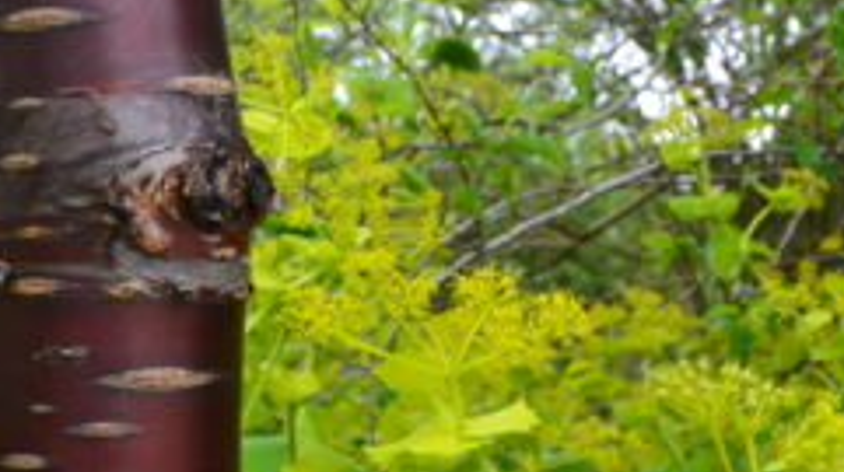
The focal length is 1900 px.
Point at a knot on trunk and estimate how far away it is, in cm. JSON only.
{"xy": [197, 197], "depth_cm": 59.8}
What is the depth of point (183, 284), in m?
0.604
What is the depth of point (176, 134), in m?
0.600
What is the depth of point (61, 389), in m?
0.597
